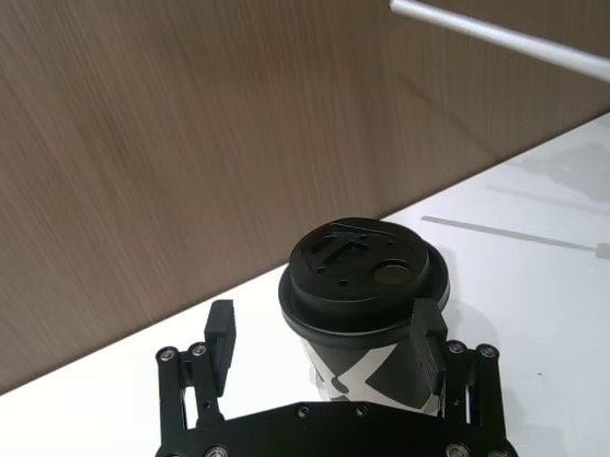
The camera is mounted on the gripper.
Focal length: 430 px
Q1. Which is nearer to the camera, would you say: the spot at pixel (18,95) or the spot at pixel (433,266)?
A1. the spot at pixel (433,266)

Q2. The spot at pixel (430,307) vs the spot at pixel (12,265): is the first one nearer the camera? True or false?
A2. true

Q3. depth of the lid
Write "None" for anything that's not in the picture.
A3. about 8.0 inches

